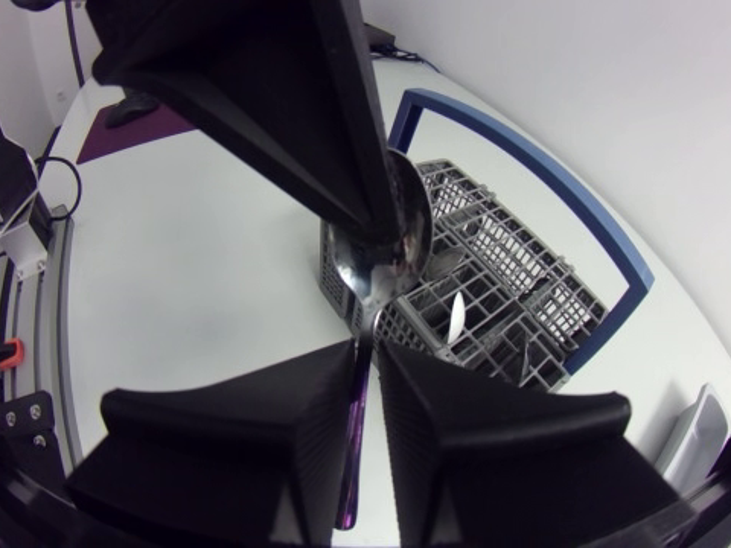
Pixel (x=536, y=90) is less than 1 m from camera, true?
yes
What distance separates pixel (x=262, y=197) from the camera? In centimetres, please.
43.5 cm
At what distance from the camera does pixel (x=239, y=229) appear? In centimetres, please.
39.6 cm
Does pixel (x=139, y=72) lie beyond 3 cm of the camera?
yes
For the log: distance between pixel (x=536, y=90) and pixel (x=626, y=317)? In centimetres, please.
66.9 cm
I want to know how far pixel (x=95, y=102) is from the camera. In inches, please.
23.1 in
